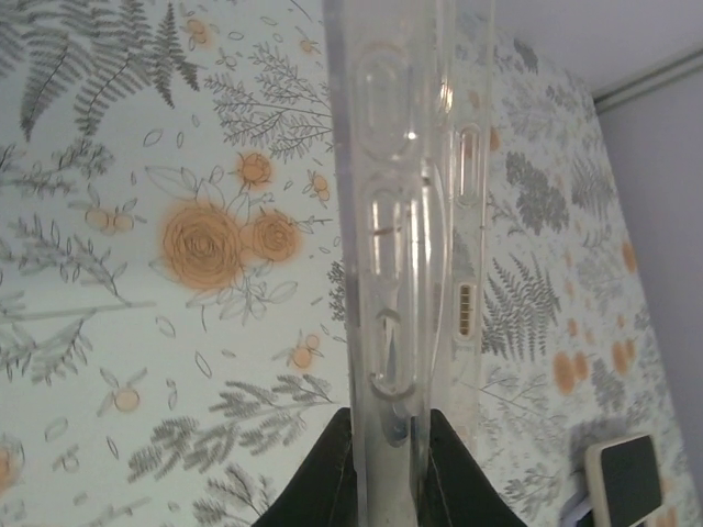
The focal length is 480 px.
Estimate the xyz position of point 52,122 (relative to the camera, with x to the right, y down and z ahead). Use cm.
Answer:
(-12.6, -6.0, 20.8)

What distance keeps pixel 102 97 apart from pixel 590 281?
0.51 metres

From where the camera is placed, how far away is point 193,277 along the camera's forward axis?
23.2 centimetres

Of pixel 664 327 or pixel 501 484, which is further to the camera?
pixel 664 327

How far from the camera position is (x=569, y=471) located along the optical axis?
0.41 m

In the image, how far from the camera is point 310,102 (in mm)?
309

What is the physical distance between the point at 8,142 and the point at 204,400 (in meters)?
0.13

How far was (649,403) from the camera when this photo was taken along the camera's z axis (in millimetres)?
572

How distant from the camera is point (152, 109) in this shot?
0.24 meters

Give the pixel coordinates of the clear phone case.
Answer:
[398,220]

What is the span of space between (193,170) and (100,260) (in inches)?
2.55

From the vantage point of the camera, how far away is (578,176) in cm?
58.3

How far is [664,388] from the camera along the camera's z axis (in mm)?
616

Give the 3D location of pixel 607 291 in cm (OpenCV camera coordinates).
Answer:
(31.5, 3.4, 56.2)

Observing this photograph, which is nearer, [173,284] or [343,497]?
[343,497]

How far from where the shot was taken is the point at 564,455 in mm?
411

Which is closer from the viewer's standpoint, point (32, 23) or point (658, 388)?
point (32, 23)

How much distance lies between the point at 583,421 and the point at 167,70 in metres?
0.46
